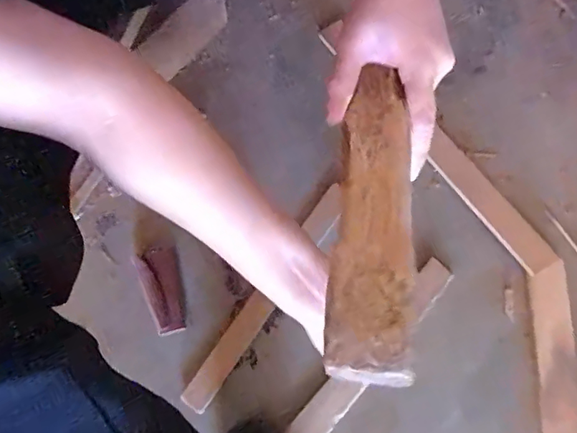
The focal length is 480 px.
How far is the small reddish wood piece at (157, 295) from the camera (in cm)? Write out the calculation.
Opposite edges: (152, 247), (179, 331)
True span ≈ 10.9 cm
Span in pixels = √((179 − 152)² + (331 − 247)²) = 88 px
Depth = focal length × true span ÷ span in pixels = 480 × 10.9 ÷ 88 = 59.5 cm
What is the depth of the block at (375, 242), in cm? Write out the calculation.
Opposite edges: (379, 64), (366, 384)
True span ≈ 20.3 cm
Span in pixels = √((379 − 366)² + (384 − 64)²) = 320 px
Depth = focal length × true span ÷ span in pixels = 480 × 20.3 ÷ 320 = 30.4 cm
